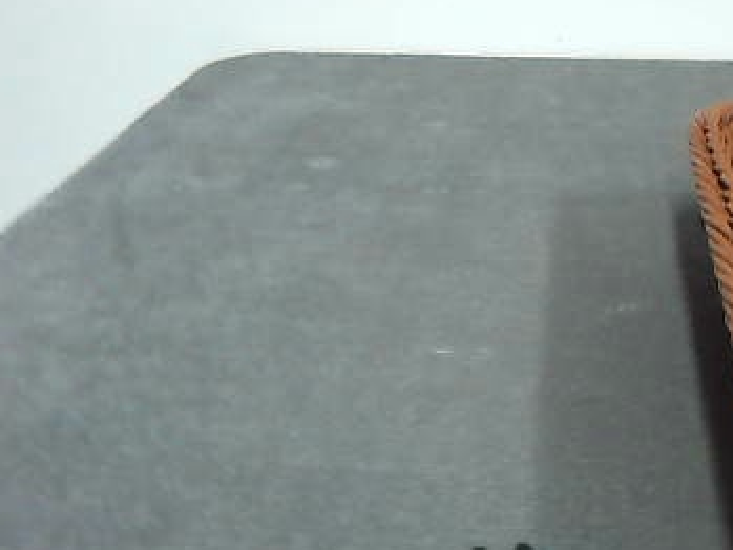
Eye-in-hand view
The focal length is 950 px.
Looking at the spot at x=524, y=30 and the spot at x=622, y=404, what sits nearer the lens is the spot at x=622, y=404.
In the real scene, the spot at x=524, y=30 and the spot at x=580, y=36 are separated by 0.042 meters, point to point.
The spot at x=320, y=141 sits 0.579 meters from the camera.
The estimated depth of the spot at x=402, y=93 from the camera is 0.653 meters.
